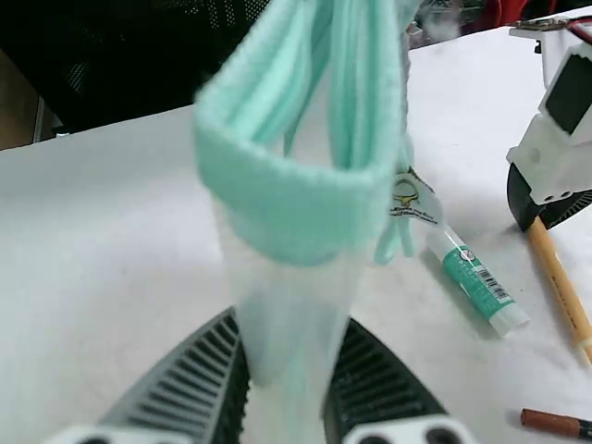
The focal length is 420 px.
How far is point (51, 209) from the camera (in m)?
0.357
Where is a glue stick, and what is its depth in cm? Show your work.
Position in the image: (461, 264)
Edge pixels: (432, 230), (516, 328)
Apparent span = √((516 − 432)² + (328 − 230)²) = 129 px
True span ≈ 8.5 cm
Distance from the camera = focal length × true span ÷ apparent span = 420 × 8.5 ÷ 129 = 27.7 cm
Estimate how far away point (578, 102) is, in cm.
21.6
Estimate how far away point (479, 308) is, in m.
0.259
